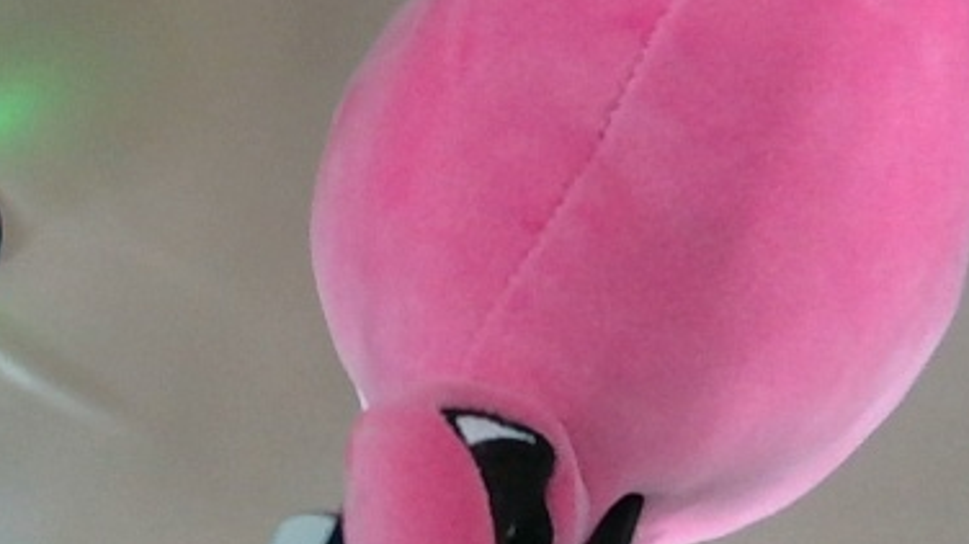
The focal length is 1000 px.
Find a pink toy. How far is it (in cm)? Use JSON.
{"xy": [648, 202], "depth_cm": 17.6}
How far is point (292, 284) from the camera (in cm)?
72.3
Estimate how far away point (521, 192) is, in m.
0.171
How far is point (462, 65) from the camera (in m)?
0.181
